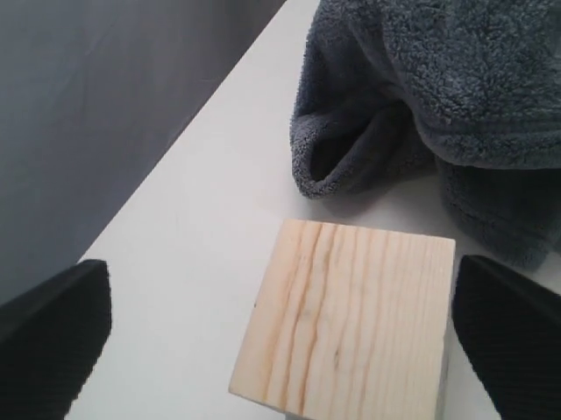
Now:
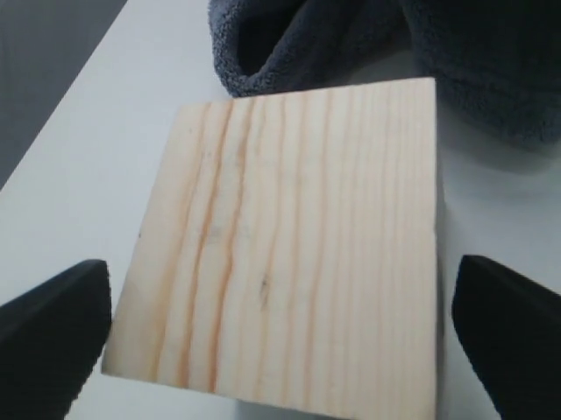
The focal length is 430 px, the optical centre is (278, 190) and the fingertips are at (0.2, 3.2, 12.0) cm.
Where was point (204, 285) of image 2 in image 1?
[298, 347]
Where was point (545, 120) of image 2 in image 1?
[527, 255]
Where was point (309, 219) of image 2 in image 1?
[368, 317]
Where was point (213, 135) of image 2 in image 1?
[307, 245]
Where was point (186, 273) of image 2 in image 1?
[286, 336]
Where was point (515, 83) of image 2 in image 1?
[509, 224]
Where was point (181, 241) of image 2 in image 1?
[283, 315]
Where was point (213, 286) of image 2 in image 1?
[304, 348]
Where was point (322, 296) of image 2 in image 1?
[372, 369]
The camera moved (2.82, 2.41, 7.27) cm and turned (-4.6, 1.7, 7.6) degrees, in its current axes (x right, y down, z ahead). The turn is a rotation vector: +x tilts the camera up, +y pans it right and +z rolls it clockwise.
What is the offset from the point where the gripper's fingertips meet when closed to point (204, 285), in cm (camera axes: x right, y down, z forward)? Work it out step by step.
In image 1: (298, 347)
Lens distortion: small
Without the rotation = (298, 347) rotated by (4.6, -1.7, -7.6) degrees = (303, 306)
Disparity in x = 303 - 204 = 99 px
Pixels from centre = 303 - 278 = 25 px
Depth = (focal length · move right - pixels from centre · move ahead) / disparity = (430 · 2.82 - 25 · 7.27) / 99 = (1212.6 - 181.75) / 99 = 1030.85 / 99 = 10.4 cm
Right of the camera = (x - centre x) · depth / focal length = (204 - 278) · 10.4 / 430 = -1.8 cm
Down from the camera = (y - centre y) · depth / focal length = (285 - 190) · 10.4 / 430 = 2.3 cm
From the fingertips = (right, down, depth) - fingertips = (-1.8, 2.3, 10.4) - (0.2, 3.2, 12.0) = (-2.0, -0.9, -1.6) cm
Would the fingertips close on that exact spot? maybe
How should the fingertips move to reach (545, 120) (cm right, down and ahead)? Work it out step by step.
In image 1: (527, 255)
Lens distortion: small
Without the rotation = (527, 255) rotated by (4.6, -1.7, -7.6) degrees = (513, 188)
Disparity in y = 188 - 120 = 68 px
Pixels from centre = 188 - 190 = -2 px
Depth = (focal length · move down - pixels from centre · move ahead) / disparity = (430 · 2.41 - (-2) · 7.27) / 68 = (1036.3 - (-14.54)) / 68 = 1050.84 / 68 = 15.5 cm
Right of the camera ≈ 9.5 cm
Down from the camera ≈ -2.5 cm
From the fingertips = (right, down, depth) - fingertips = (9.5, -2.5, 15.5) - (0.2, 3.2, 12.0) = (9.3, -5.7, 3.5) cm
Would the fingertips close on that exact spot? no
